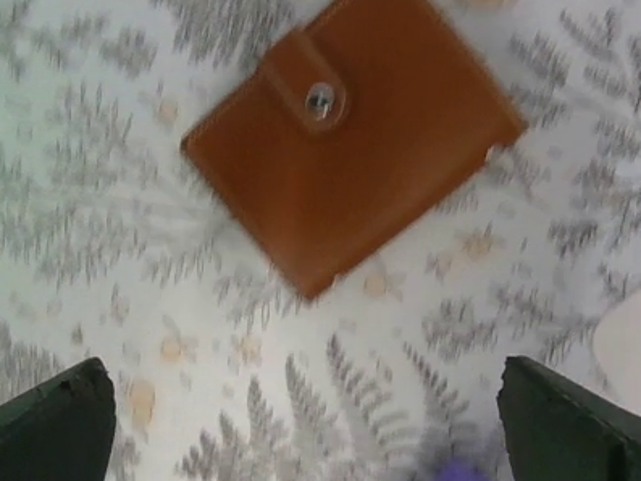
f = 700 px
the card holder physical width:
101 mm
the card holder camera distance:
248 mm
